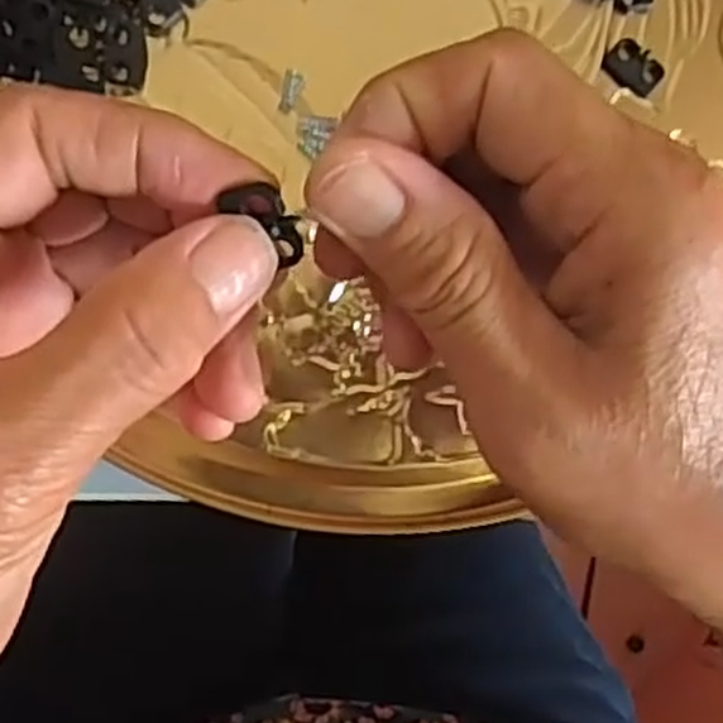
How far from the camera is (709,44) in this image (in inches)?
12.44

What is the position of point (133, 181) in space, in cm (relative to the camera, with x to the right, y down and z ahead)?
(-4.2, -3.3, 18.9)

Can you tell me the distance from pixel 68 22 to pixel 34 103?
11.9cm

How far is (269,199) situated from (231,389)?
1.53 inches

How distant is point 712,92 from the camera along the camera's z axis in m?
0.31

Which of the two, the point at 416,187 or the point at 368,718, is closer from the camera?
the point at 416,187

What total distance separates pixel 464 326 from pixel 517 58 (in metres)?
0.05

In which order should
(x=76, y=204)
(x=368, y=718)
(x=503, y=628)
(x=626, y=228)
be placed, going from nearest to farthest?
(x=626, y=228) < (x=76, y=204) < (x=368, y=718) < (x=503, y=628)

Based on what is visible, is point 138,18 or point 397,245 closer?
point 397,245

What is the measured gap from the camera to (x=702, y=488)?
182 mm

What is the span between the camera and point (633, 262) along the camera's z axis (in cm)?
17.2

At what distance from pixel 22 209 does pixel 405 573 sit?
0.949 ft

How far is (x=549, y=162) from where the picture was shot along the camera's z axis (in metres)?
0.18

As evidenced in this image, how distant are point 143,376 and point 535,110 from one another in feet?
0.27

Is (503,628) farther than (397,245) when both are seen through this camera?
Yes

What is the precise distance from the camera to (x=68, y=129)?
182mm

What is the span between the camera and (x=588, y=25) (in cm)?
31.0

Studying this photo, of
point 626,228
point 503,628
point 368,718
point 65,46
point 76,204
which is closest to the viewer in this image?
point 626,228

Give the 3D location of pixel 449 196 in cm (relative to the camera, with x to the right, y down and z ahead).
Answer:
(1.6, -3.0, 18.2)

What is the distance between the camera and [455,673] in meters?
0.43

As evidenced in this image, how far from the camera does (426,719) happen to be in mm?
369

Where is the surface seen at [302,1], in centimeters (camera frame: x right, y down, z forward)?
(-1.7, -10.7, 30.1)

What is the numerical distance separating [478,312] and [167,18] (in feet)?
0.53
